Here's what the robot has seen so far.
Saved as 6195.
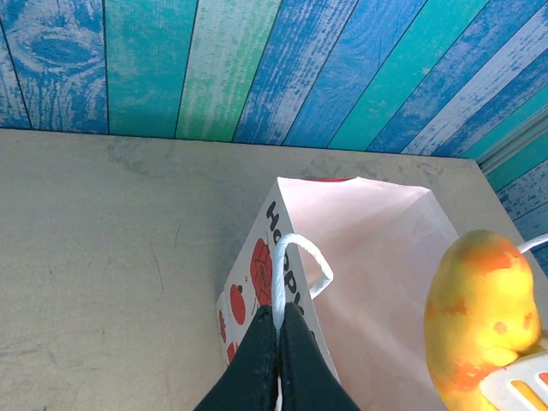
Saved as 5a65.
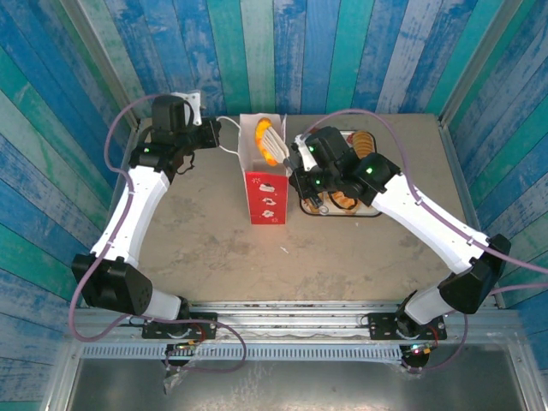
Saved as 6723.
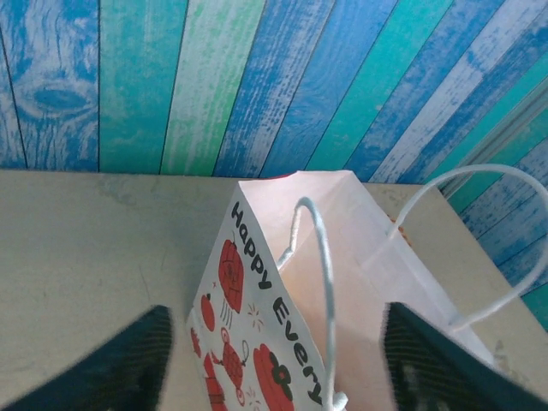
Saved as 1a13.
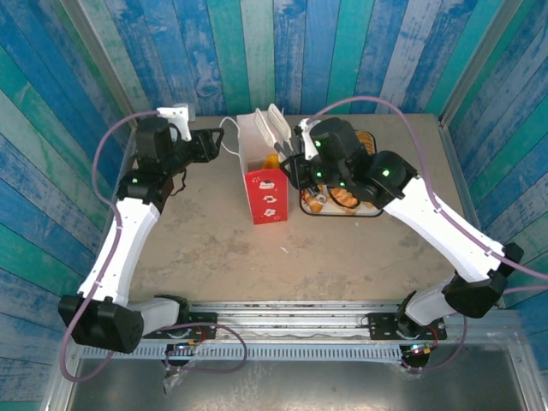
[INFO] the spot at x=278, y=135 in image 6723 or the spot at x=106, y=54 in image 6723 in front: the spot at x=106, y=54 in image 6723
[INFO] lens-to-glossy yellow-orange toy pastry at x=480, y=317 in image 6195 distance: 5.4 inches
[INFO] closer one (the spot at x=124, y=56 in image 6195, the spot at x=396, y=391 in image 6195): the spot at x=396, y=391 in image 6195
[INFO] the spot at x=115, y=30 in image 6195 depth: 14.8 inches
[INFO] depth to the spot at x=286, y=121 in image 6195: 22.2 inches
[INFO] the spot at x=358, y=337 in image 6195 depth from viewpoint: 12.1 inches
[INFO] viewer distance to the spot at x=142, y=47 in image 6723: 16.6 inches
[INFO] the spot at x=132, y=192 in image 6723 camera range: 20.4 inches
